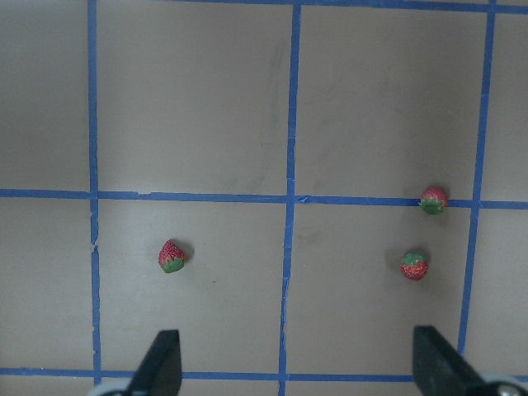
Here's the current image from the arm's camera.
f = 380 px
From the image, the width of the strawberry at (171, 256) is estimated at 3.0 cm.
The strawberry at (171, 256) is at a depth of 45.5 cm.
